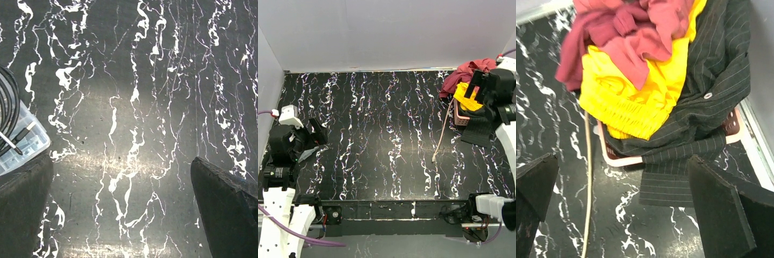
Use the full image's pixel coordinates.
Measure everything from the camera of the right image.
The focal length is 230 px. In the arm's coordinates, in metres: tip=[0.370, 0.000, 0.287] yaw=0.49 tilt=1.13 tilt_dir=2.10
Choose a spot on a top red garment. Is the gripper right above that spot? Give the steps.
Top red garment: pixel (640, 32)
Where the gripper would land: (640, 180)
Offset right in the picture ≈ 0.011 m
Offset up in the picture ≈ 0.179 m
Picture right, in the arm's axes = (cos(yaw), sin(yaw)) = (cos(0.49), sin(0.49)) = (0.882, 0.471)
Picture up, in the arm's axes = (-sin(yaw), cos(yaw)) = (-0.471, 0.882)
Move = offset right × picture right + offset up × picture up = 0.011 × (0.882, 0.471) + 0.179 × (-0.471, 0.882) = (-0.075, 0.163) m
Goal = tip + move = (0.370, 0.000) + (-0.075, 0.163) = (0.295, 0.163) m
Length of the move = √((-0.075)² + 0.163²) = 0.179 m
Lined up (within 0.02 m)? 0.179 ≥ 0.02, so no
